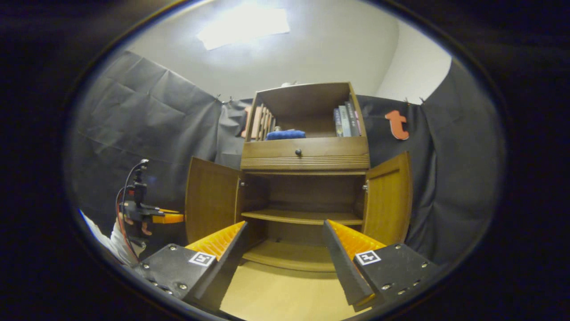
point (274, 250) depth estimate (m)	0.592
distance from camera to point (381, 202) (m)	0.297
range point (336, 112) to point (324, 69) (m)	1.544
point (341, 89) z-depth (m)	0.669
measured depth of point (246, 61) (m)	1.385
